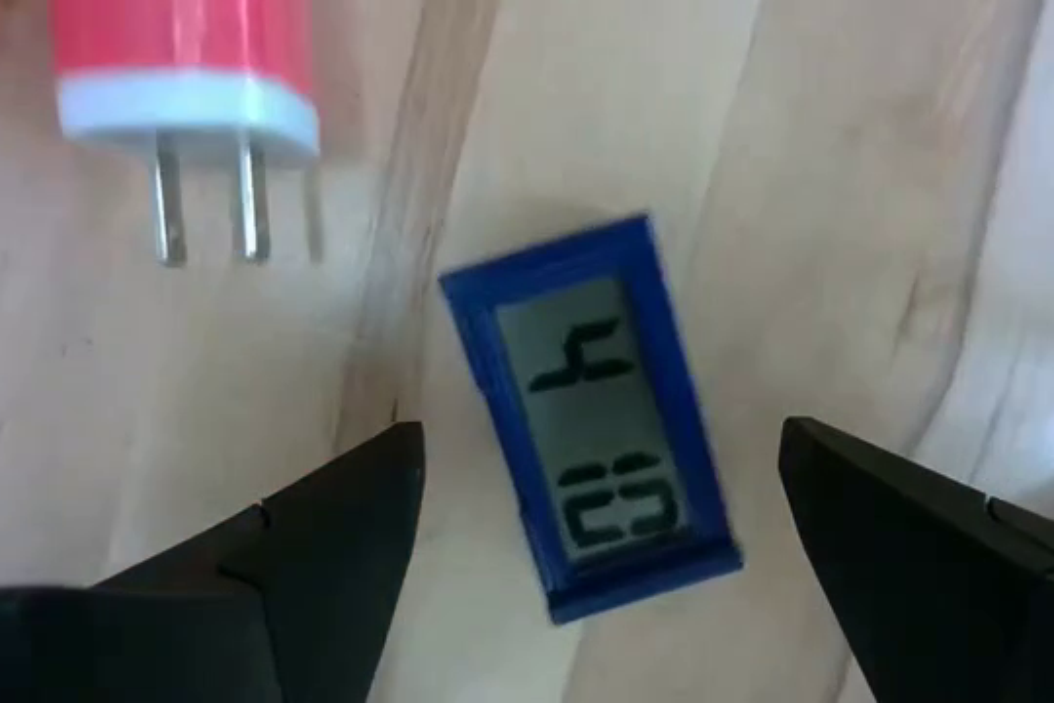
Which side should I shove the pink plug from, left or right, so it slides out of the frame across the more distant side edge? -> left
If the photo were rotated 90 degrees clockwise, which would be further left: the grey display or the pink plug? -> the grey display
Using only one horizontal arrow key, which one, right or left, walks a crosshair from the grey display onto the pink plug? -> left
With a gradient filter shading the lower part of the frame, which of the pink plug or the grey display receives heavier shading? -> the grey display
